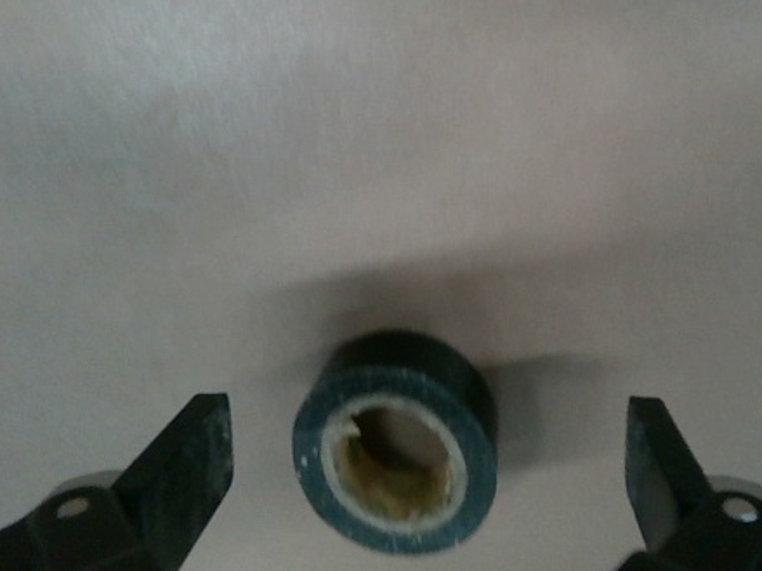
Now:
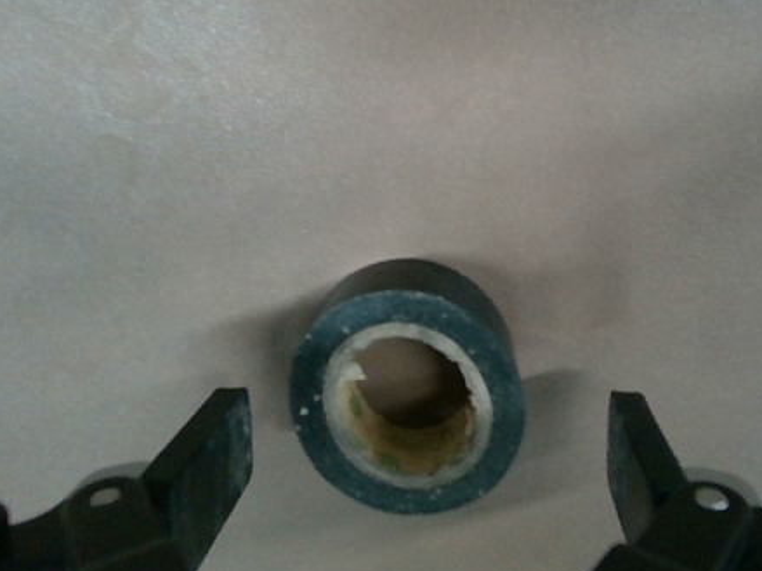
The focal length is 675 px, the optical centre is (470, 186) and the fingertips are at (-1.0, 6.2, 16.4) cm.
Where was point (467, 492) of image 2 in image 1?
[444, 540]
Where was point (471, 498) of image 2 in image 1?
[448, 545]
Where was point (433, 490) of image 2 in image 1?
[414, 536]
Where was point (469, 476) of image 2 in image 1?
[446, 526]
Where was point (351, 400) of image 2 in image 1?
[347, 451]
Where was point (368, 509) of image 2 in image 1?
[358, 545]
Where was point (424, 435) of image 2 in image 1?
[413, 481]
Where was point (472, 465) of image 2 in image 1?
[450, 518]
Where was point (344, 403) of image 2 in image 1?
[340, 455]
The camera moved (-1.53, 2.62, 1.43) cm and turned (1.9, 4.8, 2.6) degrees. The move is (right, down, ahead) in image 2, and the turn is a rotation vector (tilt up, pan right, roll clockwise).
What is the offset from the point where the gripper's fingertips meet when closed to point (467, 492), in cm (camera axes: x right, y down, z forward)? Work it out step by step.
Same point in image 1: (444, 540)
Lens distortion: small
Corrected for the turn = (444, 540) rotated by (-1.9, -4.8, -2.6) degrees = (403, 573)
Parallax in y = 573 - 492 = 81 px
Pixels from centre = 573 - 186 = 387 px
Depth = (focal length · move down - pixels from centre · move ahead) / parallax = (675 · 2.62 - 387 · 1.43) / 81 = (1768.5 - 553.41) / 81 = 1215.09 / 81 = 15.0 cm
Right of the camera = (x - centre x) · depth / focal length = (467 - 470) · 15.0 / 675 = -0.1 cm
Down from the camera = (y - centre y) · depth / focal length = (492 - 186) · 15.0 / 675 = 6.8 cm
Offset = (right, down, depth) - fingertips = (-0.1, 6.8, 15.0) - (-1.0, 6.2, 16.4) = (0.9, 0.6, -1.4) cm
Between the fingers? yes
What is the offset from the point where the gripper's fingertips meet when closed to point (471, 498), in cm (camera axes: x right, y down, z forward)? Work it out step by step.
Same point in image 1: (448, 545)
Lens distortion: small
Corrected for the turn = (448, 545) rotated by (-1.9, -4.8, -2.6) degrees = (407, 578)
Parallax in y = 578 - 498 = 80 px
Pixels from centre = 578 - 186 = 392 px
Depth = (focal length · move down - pixels from centre · move ahead) / parallax = (675 · 2.62 - 392 · 1.43) / 80 = (1768.5 - 560.56) / 80 = 1207.94 / 80 = 15.1 cm
Right of the camera = (x - centre x) · depth / focal length = (471 - 470) · 15.1 / 675 = 0.0 cm
Down from the camera = (y - centre y) · depth / focal length = (498 - 186) · 15.1 / 675 = 7.0 cm
Offset = (right, down, depth) - fingertips = (0.0, 7.0, 15.1) - (-1.0, 6.2, 16.4) = (1.0, 0.8, -1.3) cm
Between the fingers? yes
